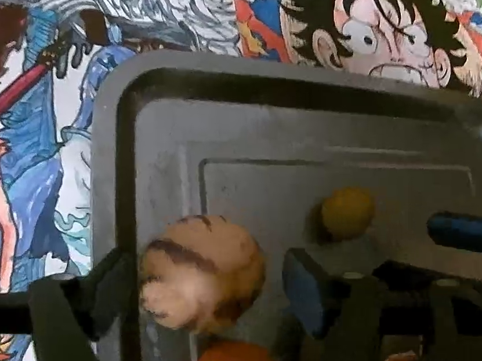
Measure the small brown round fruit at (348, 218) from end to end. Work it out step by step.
Actual span ≈ 2.7 cm
Edge pixels: (341, 187), (354, 238)
Span in the image = √((354 − 341)² + (238 − 187)²) = 53 px
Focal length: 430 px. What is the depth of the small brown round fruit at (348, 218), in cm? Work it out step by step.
Depth = focal length × actual span ÷ span in the image = 430 × 2.7 ÷ 53 = 21.9 cm
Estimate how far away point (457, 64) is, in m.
0.308
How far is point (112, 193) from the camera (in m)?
0.181
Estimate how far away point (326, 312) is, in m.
0.098
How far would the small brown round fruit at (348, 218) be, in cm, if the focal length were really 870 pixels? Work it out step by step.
Depth = focal length × actual span ÷ span in the image = 870 × 2.7 ÷ 53 = 44.3 cm
